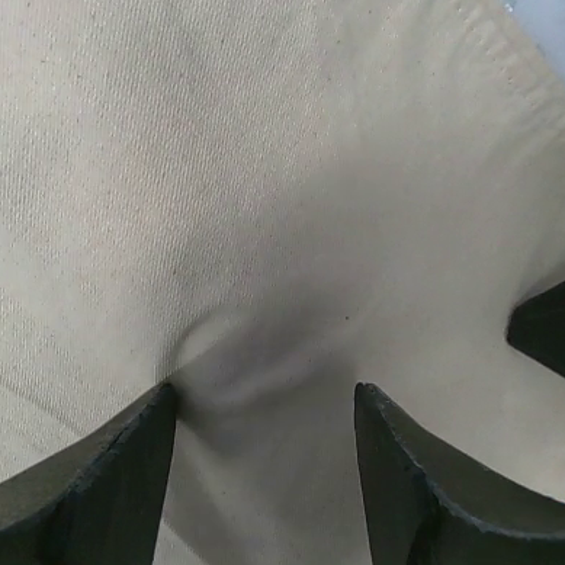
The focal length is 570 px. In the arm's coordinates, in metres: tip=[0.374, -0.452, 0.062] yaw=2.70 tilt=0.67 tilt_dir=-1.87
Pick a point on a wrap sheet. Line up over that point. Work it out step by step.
Wrap sheet: at (276, 176)
Spot straight below the gripper: (278, 362)
Gap right in the image ≈ -0.001 m
Gap up in the image ≈ 0.056 m
Image right, in the arm's axes = (cos(yaw), sin(yaw)) = (cos(2.70), sin(2.70)) = (-0.904, 0.427)
Image up, in the arm's axes = (-sin(yaw), cos(yaw)) = (-0.427, -0.904)
Move = gap right × image right + gap up × image up = -0.001 × (-0.904, 0.427) + 0.056 × (-0.427, -0.904) = (-0.023, -0.051) m
New position = tip + move = (0.374, -0.452) + (-0.023, -0.051) = (0.351, -0.503) m
Distance to move = √((-0.023)² + (-0.051)²) = 0.056 m
Lined up already (within 0.02 m)? 0.056 ≥ 0.02, so no
